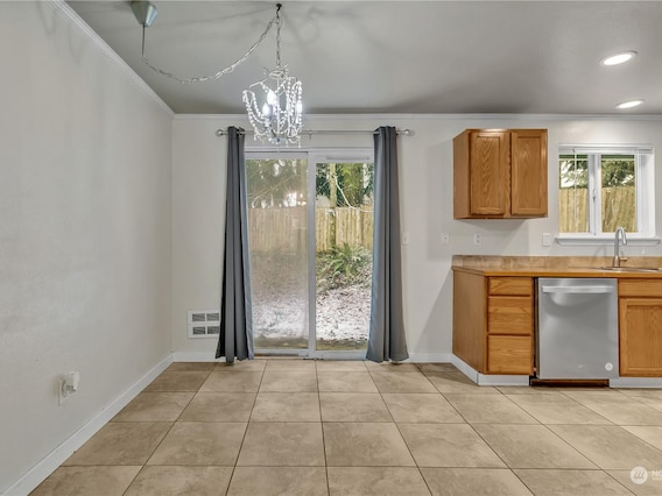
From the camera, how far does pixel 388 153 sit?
368 centimetres

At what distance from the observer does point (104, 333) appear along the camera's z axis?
247 cm

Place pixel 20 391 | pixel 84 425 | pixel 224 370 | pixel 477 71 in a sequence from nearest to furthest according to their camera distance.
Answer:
pixel 20 391
pixel 84 425
pixel 477 71
pixel 224 370

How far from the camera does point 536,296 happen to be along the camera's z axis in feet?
10.1

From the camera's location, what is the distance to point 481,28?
2.23m

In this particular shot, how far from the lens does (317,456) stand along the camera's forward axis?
6.68ft

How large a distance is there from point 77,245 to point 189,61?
4.75 feet

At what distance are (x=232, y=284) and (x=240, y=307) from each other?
0.78 feet

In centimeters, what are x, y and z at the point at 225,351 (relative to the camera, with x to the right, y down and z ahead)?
(-100, 98, 364)

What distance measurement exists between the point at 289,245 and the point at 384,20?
2.27m

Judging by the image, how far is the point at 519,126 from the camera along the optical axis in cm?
372

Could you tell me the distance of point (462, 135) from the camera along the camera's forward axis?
3494 millimetres

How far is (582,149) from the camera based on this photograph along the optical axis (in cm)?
373

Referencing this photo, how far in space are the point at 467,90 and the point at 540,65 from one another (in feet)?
1.91

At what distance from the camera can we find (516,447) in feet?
6.94

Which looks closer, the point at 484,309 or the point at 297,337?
the point at 484,309

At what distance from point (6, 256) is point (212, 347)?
235cm

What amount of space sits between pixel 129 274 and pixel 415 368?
102 inches

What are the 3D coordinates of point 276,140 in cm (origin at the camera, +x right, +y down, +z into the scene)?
(-32, -65, 228)

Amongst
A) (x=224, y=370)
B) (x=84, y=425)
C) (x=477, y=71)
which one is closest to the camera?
(x=84, y=425)

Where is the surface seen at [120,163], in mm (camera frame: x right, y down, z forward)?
(-1484, -598, 2724)

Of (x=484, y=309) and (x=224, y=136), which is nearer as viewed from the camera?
(x=484, y=309)

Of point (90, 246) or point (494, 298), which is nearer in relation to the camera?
point (90, 246)
